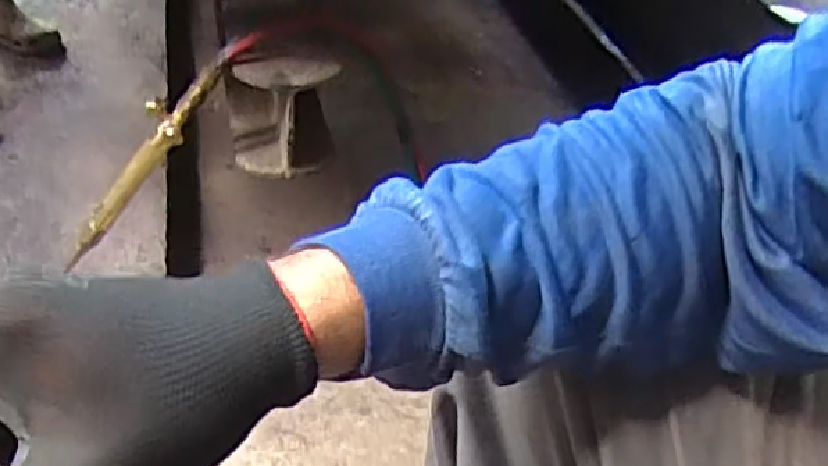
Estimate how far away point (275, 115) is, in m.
0.936
